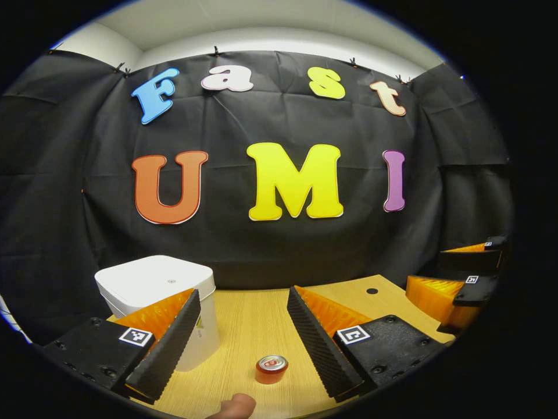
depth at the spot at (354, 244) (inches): 27
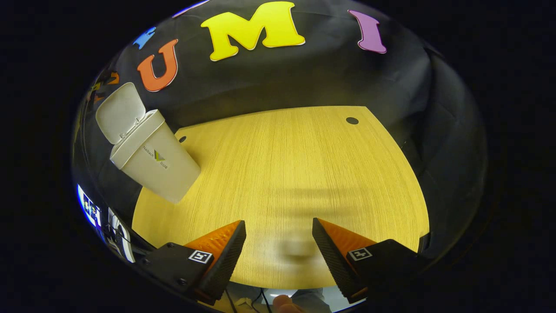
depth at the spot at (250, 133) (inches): 21
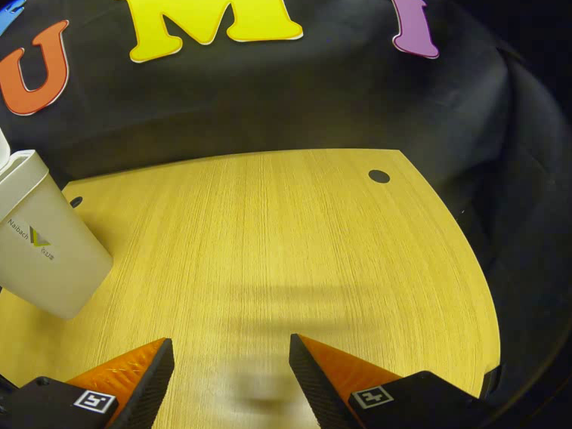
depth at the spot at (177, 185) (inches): 21
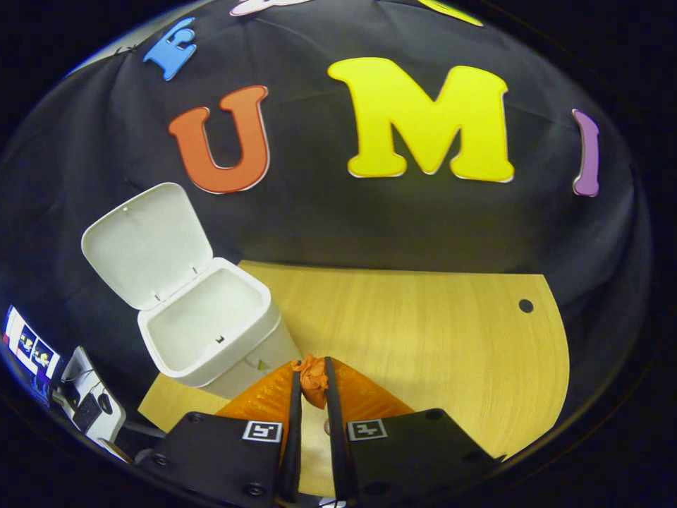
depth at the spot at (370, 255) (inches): 25
